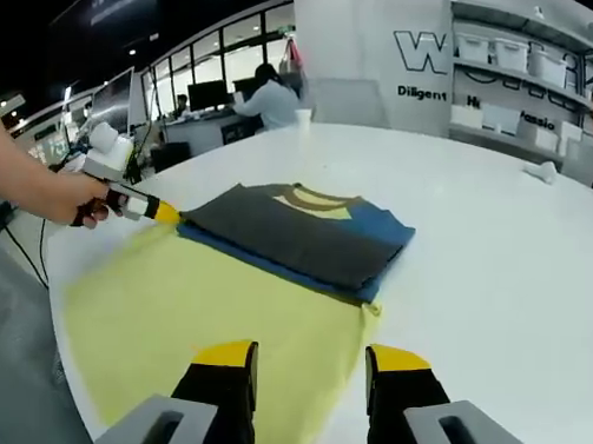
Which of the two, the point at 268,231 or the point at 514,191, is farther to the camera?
the point at 514,191

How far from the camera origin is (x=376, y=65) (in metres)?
2.137

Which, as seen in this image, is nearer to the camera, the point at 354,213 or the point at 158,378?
the point at 158,378

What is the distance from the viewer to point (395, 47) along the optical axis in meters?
1.942

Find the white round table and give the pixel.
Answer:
(528, 277)

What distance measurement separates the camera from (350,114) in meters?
1.240

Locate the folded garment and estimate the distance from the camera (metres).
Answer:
(295, 239), 0.308 metres

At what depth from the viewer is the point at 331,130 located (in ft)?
3.160

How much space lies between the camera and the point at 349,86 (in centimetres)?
121.3

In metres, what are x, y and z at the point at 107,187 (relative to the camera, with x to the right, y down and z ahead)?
(-0.265, -0.051, 0.275)

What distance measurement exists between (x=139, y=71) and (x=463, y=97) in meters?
6.711

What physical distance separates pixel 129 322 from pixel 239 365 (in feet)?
0.686

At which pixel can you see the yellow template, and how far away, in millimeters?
[185, 302], 233 millimeters

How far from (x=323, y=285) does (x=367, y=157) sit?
46.3 centimetres

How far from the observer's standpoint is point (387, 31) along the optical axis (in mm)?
1876

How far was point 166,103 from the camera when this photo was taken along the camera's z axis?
487.8cm

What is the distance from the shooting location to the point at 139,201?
310mm

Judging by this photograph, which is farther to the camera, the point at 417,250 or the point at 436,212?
the point at 436,212

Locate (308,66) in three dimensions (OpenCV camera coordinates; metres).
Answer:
(0.111, -1.723, 2.374)

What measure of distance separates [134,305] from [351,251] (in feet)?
0.841

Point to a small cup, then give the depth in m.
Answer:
(301, 118), 1.006 m
